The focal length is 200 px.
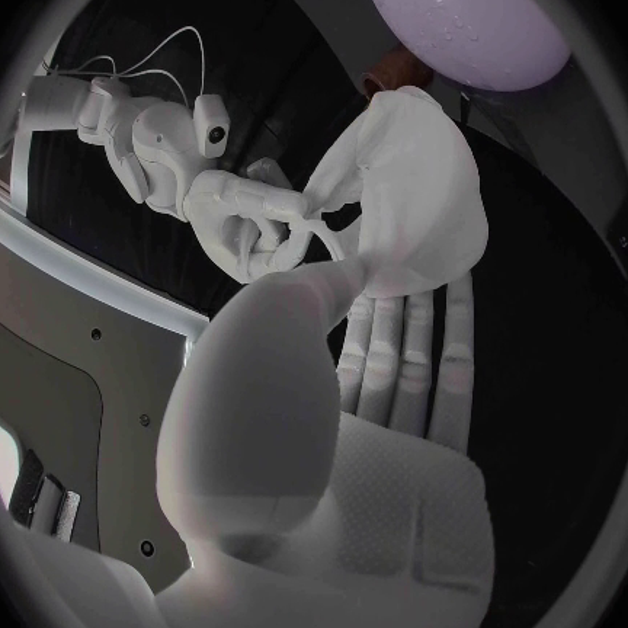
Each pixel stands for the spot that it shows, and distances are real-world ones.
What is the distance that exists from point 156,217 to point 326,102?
105.6 centimetres

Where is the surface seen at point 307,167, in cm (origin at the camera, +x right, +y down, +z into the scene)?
(-3.3, -60.4, 91.8)

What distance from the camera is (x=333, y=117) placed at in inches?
31.70

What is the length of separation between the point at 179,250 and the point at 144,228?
260 millimetres

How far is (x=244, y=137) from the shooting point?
0.821 m

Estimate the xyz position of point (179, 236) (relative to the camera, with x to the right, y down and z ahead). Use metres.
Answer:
(-0.830, -0.389, 1.022)

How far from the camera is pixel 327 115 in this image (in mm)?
796

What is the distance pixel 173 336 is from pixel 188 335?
115 mm

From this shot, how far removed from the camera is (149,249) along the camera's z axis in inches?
39.80

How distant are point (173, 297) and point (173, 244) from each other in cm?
42.5

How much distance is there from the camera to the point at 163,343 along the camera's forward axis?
1.135 meters

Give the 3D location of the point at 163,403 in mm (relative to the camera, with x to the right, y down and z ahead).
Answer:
(-948, 447, 981)

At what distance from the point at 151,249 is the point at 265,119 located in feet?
3.136

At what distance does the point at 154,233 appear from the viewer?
37.49 inches

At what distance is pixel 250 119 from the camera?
0.765 metres

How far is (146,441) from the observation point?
0.801 m

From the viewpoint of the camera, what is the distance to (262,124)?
791mm

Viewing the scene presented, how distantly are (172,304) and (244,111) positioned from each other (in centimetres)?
119.2
